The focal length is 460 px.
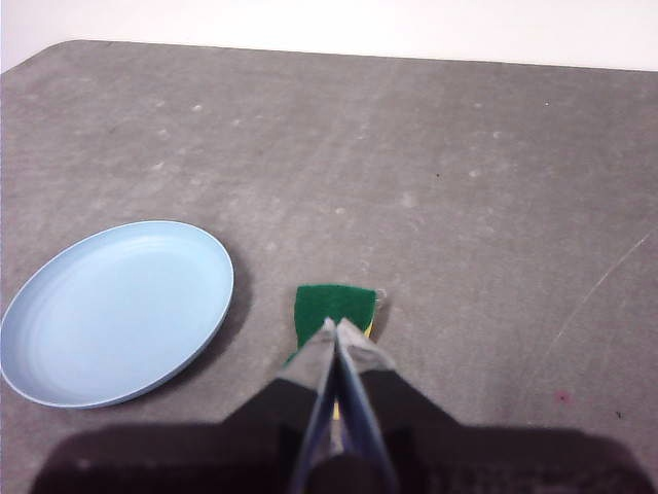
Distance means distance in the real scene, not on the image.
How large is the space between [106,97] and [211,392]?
56.7cm

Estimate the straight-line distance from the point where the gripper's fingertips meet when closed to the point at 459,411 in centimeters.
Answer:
24.1

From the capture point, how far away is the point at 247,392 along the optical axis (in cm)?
36.2

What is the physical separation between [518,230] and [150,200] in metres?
0.404

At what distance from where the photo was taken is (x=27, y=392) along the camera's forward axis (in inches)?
13.70

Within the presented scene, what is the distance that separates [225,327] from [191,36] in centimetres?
63.6

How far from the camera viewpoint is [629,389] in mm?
338

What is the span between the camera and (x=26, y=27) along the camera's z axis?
927 mm

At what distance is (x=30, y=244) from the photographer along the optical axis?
501 millimetres

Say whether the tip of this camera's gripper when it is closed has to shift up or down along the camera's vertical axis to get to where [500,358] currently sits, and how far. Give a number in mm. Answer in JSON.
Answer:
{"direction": "down", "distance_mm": 62}

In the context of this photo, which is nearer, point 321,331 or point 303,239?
point 321,331

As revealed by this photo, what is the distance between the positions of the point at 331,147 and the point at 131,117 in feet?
1.025

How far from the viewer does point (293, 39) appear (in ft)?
2.544

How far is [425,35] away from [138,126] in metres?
0.443

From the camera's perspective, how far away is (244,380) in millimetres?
369

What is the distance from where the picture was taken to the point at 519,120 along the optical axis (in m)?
0.589

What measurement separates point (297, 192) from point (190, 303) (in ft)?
0.586

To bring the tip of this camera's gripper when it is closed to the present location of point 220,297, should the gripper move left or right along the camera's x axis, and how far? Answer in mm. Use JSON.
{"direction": "left", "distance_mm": 104}

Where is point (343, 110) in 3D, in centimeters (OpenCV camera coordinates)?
(0.9, -18.8, 64.4)

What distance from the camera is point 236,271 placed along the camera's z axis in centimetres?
45.1

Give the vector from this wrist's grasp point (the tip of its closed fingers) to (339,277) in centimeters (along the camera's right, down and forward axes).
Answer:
(0.3, 0.4, 30.1)

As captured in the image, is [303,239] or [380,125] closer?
[303,239]

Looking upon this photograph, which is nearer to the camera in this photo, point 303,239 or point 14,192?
point 303,239

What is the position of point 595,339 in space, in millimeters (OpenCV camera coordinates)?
(204, 74, 368)

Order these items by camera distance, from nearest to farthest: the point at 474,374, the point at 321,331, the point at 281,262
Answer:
the point at 321,331, the point at 474,374, the point at 281,262

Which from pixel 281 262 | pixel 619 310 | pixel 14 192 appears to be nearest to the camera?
pixel 619 310

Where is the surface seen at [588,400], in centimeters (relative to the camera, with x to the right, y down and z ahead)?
(18.1, 11.2, 33.5)
